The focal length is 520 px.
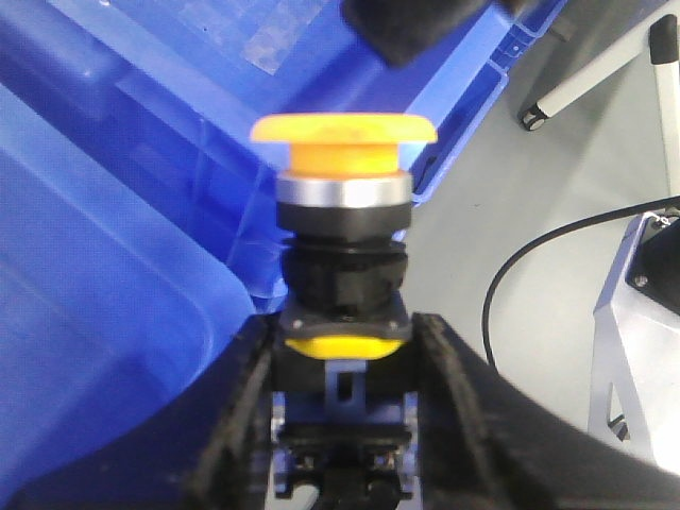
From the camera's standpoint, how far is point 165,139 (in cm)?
22.6

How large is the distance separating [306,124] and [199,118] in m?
0.114

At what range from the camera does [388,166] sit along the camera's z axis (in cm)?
10.5

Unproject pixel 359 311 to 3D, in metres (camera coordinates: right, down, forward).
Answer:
(0.004, 0.017, 0.108)

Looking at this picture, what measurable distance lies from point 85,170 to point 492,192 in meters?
1.283

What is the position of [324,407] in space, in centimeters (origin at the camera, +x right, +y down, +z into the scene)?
(-0.4, 3.8, 11.2)

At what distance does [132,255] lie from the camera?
156 millimetres

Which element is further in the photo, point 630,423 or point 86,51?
point 630,423

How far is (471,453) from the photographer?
0.078 metres

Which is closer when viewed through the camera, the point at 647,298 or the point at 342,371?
the point at 342,371

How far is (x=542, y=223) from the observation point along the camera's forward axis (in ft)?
4.440

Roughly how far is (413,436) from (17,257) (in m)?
0.248

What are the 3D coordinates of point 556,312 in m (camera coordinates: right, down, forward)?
(0.525, 0.199, 1.280)

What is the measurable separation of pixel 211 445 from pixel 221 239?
0.667ft

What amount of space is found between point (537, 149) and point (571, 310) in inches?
17.86

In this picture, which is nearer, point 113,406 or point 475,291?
point 113,406

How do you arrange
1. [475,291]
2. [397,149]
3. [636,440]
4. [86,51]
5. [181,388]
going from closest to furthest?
[397,149] < [86,51] < [181,388] < [636,440] < [475,291]

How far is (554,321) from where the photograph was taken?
126.7 cm

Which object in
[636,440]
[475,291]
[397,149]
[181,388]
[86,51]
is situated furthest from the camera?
[475,291]

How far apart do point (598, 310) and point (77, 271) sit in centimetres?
38.1

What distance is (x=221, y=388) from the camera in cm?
8.7

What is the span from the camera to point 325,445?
4.32 inches

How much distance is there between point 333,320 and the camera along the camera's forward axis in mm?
106
